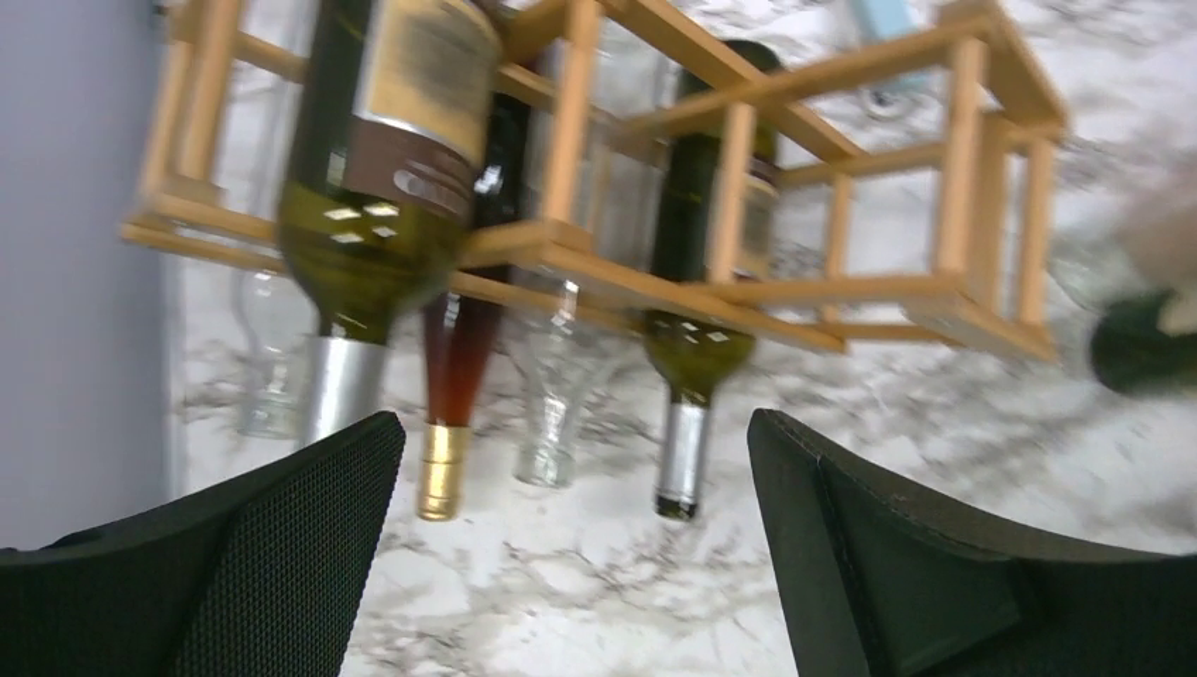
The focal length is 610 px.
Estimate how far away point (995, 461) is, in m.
0.444
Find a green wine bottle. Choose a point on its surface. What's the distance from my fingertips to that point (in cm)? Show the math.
Where the fingertips would meet: at (574, 423), depth ≈ 14.9 cm
Green wine bottle: at (388, 144), depth ≈ 22.0 cm
Ahead = object depth - fingertip depth = 22.0 - 14.9 = 7.1 cm
Right of the fingertips ≈ -7.1 cm
Down from the fingertips ≈ -9.2 cm
Distance = √(ahead² + right² + down²) = √(7.1² + (-7.1)² + (-9.2)²) = 13.6 cm
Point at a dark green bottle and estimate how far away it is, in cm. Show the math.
Location: (1141, 349)
Edge pixels: (1142, 295), (1142, 394)
Size in pixels = 394 - 295 = 99 px
Real size ≈ 6.9 cm
Depth = focal length × real size / size in pixels = 610 × 6.9 / 99 = 42.5 cm
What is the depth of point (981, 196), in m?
0.307
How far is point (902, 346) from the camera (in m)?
0.454
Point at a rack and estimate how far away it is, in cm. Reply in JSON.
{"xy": [181, 222], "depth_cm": 24.1}
